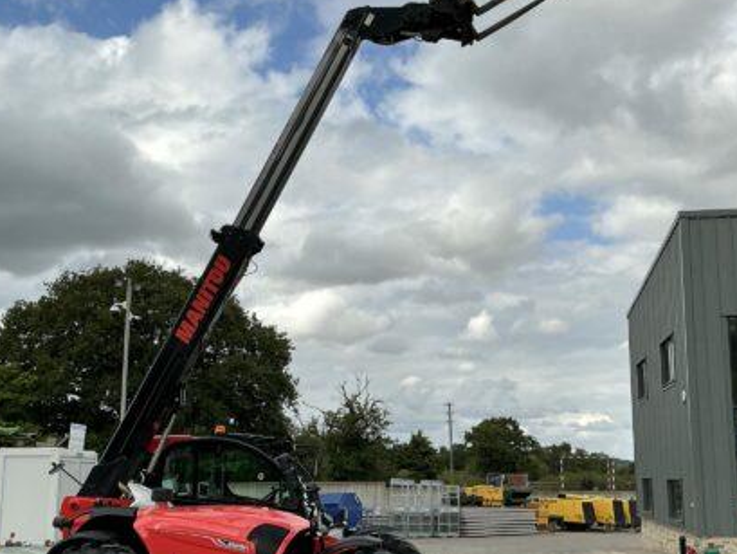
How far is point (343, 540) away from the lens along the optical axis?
9063 mm

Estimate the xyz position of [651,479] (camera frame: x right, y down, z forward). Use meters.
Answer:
(8.83, 6.31, 28.93)

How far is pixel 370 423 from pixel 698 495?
27.4 metres

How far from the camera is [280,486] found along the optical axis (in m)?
9.38

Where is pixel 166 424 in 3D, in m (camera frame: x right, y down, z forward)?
(-2.24, 1.64, 10.23)

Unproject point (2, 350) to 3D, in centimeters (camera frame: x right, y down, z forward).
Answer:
(-2012, 407, 5076)

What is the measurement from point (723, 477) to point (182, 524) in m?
14.5

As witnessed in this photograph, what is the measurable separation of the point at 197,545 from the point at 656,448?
2115cm

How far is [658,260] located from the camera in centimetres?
2507

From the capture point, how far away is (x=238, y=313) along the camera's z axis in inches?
2047

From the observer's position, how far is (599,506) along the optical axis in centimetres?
3867

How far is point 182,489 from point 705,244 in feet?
49.4

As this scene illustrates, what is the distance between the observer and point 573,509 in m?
38.4

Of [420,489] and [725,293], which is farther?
[420,489]

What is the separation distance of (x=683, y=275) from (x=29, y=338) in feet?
129

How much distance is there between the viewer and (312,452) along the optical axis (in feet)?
35.1

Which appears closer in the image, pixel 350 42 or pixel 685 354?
pixel 350 42

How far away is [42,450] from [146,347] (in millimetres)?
27899

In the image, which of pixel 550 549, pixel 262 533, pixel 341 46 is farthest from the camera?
pixel 550 549

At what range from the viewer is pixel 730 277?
68.1 ft

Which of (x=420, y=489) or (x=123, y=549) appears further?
(x=420, y=489)

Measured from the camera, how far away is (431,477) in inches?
2487

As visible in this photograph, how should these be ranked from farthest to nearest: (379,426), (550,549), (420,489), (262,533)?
1. (379,426)
2. (420,489)
3. (550,549)
4. (262,533)
